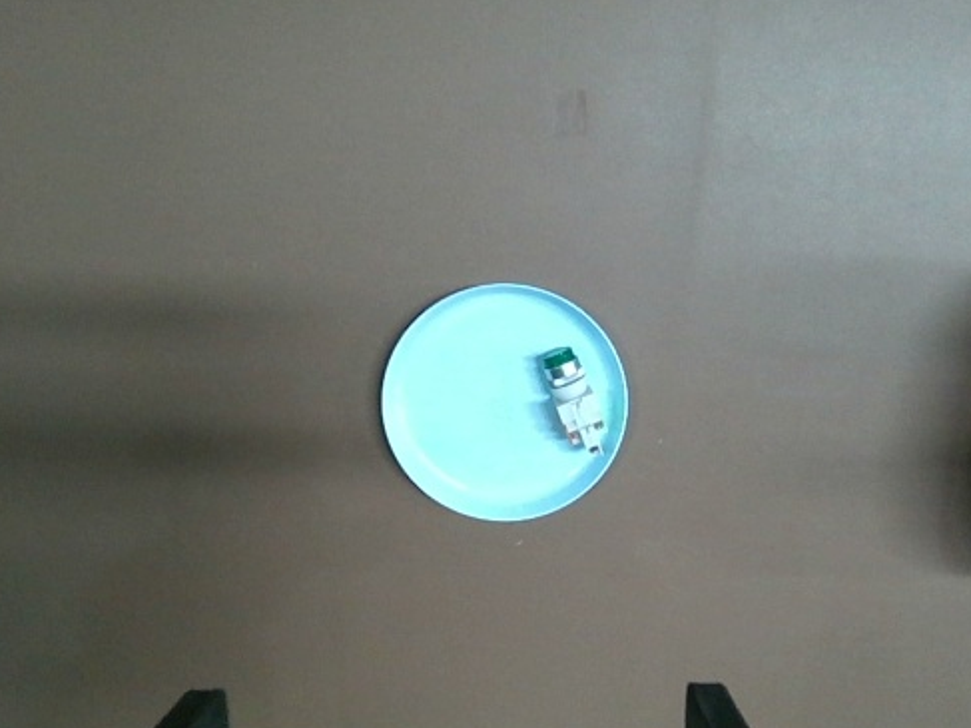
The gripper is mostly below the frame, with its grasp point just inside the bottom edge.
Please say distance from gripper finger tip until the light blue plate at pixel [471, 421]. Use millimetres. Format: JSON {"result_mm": 436}
